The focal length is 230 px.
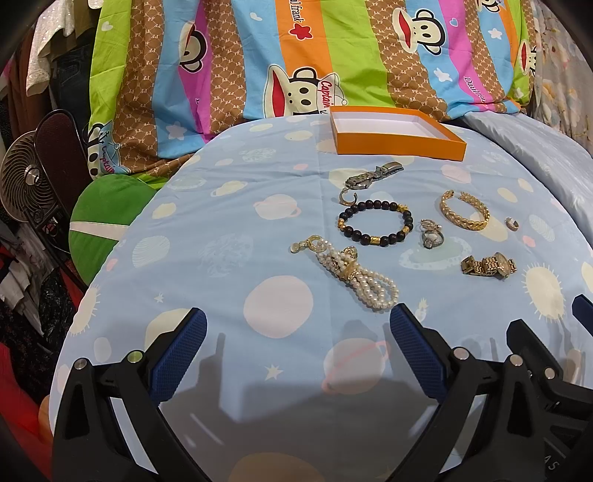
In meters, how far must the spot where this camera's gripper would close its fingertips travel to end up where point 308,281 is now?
0.03

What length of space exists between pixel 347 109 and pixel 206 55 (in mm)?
491

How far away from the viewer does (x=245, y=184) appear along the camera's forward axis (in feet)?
0.88

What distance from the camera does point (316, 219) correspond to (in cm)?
20.5

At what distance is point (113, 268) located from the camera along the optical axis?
19.0 cm

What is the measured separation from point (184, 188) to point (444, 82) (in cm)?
73.1

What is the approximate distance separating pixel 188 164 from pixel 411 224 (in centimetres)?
35.6

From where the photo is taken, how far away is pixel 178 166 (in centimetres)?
54.1

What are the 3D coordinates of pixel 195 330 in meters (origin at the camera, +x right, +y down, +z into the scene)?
(-0.049, 0.044, 0.098)

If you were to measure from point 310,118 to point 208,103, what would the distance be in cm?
32.4

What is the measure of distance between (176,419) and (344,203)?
224mm

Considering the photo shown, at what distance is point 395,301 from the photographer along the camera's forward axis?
131 millimetres

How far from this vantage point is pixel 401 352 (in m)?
0.11

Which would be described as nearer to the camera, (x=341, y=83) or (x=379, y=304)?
(x=379, y=304)

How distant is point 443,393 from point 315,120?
486 millimetres

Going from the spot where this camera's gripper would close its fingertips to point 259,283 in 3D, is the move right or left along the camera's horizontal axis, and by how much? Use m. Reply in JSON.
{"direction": "left", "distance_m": 0.027}

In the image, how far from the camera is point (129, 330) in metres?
0.14

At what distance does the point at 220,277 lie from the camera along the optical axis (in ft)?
0.56

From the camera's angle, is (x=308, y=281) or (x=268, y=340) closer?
(x=268, y=340)

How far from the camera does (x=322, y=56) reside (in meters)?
0.46

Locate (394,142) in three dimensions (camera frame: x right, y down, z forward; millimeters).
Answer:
(134, -134, 272)

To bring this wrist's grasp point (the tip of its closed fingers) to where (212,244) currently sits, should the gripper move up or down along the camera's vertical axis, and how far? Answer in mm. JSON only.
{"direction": "up", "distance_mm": 31}

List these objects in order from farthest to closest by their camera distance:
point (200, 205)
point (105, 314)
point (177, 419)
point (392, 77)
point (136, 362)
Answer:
1. point (392, 77)
2. point (200, 205)
3. point (105, 314)
4. point (177, 419)
5. point (136, 362)

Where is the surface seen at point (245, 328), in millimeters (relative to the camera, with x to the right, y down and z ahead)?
(-33, 57, 138)

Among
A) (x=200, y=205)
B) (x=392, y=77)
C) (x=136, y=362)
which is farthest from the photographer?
(x=392, y=77)

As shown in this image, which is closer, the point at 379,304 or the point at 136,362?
the point at 136,362

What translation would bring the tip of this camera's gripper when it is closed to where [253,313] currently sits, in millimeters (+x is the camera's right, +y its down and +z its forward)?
(-28, 14, 15)
